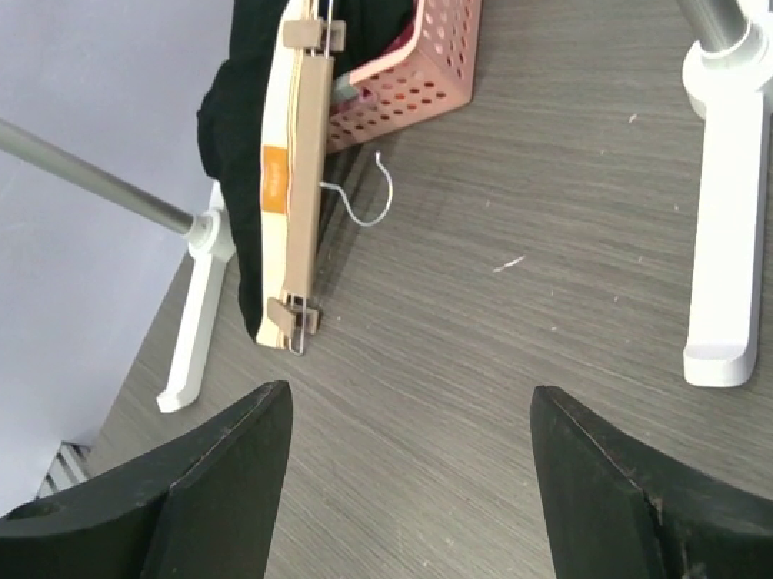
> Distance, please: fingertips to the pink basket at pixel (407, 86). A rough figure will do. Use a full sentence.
The distance separating the pink basket at pixel (407, 86) from the fingertips is 15in.
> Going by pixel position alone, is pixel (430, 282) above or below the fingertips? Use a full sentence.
Pixel (430, 282) appears above the fingertips in the shot.
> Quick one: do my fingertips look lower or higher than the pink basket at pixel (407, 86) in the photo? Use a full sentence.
In the photo, the fingertips appear lower than the pink basket at pixel (407, 86).
